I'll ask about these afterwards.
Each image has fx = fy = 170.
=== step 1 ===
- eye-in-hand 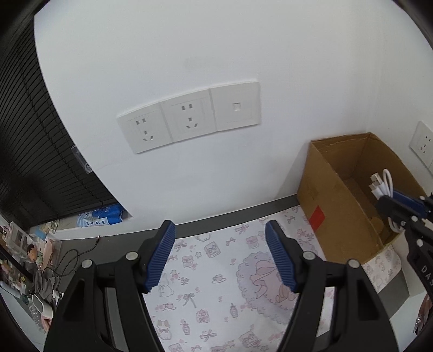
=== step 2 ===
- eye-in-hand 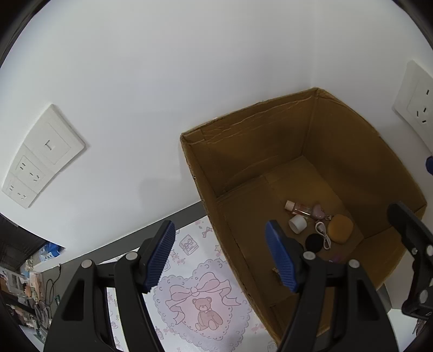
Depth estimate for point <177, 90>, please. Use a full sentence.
From the viewpoint of this photo, point <177, 90> is 0.187 metres away.
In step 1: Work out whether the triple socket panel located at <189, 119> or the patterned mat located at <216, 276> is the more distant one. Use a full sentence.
Between the triple socket panel located at <189, 119> and the patterned mat located at <216, 276>, the more distant from the lens is the patterned mat.
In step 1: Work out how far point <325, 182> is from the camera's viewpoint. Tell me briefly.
The z-distance from the camera to point <325, 182> is 0.314 metres.
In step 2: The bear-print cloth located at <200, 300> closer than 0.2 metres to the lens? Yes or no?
no
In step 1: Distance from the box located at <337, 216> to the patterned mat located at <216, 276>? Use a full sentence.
Going straight from the patterned mat located at <216, 276> to the box located at <337, 216> covers 0.329 metres.
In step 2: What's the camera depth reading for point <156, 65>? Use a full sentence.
Relative to the camera, point <156, 65> sits at a depth of 0.150 metres.
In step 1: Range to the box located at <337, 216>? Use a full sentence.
The estimated depth of the box located at <337, 216> from the camera is 0.284 metres.
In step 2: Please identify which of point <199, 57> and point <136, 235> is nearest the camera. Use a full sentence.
Between point <199, 57> and point <136, 235>, the one closer to the camera is point <199, 57>.
